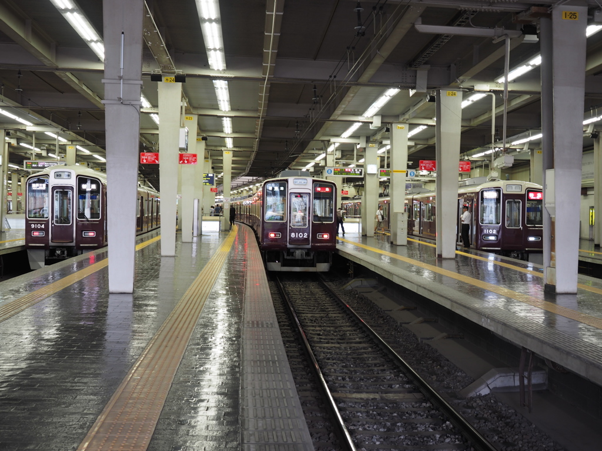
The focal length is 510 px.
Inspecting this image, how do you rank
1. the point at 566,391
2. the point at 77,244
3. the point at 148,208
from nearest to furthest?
the point at 566,391
the point at 77,244
the point at 148,208

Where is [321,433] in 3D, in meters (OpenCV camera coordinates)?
(0.22, 2.18, 5.32)

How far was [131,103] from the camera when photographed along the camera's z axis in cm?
860

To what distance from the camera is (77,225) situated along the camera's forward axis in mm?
16484

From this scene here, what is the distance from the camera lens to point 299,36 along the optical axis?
13.5 metres

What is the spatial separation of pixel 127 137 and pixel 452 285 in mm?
6608

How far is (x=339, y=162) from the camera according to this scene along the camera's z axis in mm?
34438

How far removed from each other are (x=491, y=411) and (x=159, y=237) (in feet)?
68.7

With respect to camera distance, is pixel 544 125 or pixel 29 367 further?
pixel 544 125

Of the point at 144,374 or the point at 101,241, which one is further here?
the point at 101,241

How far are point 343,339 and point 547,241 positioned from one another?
4.12 metres

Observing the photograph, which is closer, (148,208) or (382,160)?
(148,208)

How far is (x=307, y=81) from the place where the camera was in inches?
613

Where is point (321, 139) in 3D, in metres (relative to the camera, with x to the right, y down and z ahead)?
(1.11, -4.70, 27.67)

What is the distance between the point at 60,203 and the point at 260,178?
4527 cm

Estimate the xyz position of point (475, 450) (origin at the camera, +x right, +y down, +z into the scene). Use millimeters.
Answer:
(1714, 2217, 4992)

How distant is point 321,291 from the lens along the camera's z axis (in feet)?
49.4

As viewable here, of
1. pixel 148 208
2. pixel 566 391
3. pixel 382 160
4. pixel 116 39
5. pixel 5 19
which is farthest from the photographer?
pixel 382 160

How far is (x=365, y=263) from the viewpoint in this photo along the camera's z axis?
14258 millimetres

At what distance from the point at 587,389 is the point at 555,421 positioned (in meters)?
0.60

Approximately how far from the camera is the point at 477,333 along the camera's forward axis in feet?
28.9

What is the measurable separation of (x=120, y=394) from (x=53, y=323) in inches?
122

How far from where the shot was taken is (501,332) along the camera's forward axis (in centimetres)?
679
